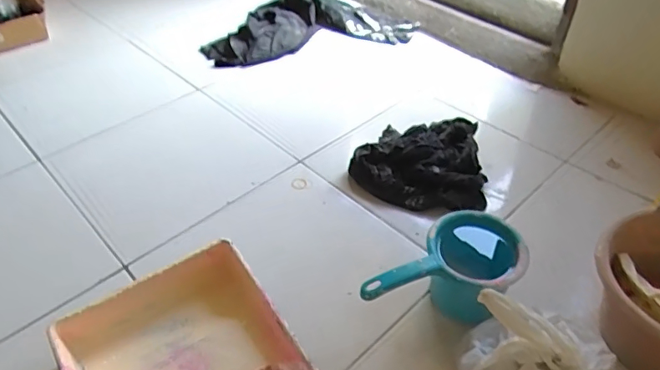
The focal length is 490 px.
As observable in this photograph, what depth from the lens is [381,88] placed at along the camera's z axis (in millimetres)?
1600

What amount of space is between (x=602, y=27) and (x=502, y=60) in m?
0.265

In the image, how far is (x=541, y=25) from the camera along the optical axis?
1.315m

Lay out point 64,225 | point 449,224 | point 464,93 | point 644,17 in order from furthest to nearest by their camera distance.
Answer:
point 464,93
point 644,17
point 64,225
point 449,224

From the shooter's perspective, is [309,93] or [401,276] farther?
[309,93]

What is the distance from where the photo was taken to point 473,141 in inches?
41.94

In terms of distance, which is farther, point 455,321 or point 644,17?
point 644,17

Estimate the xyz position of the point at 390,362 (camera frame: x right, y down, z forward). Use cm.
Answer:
(9.1, 26.4, 73.2)

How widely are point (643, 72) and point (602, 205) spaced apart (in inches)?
19.15

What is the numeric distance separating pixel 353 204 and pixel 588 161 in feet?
1.738

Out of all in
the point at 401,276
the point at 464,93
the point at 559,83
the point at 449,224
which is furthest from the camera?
the point at 464,93

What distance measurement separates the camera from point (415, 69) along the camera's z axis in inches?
60.65

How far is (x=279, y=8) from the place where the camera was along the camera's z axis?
1.420 metres

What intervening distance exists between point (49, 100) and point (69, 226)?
0.406m

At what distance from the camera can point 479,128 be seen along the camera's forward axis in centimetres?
109.9

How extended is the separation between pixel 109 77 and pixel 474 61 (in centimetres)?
100.8

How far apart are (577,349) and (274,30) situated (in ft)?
3.698

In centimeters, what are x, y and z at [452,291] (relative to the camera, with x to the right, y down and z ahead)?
(19.6, 17.1, 77.9)

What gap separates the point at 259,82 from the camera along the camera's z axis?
1.477 metres

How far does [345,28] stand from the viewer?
5.183ft

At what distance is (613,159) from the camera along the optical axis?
41.93 inches

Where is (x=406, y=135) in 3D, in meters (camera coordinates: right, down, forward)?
(0.161, -0.103, 1.022)

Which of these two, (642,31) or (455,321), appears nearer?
(455,321)
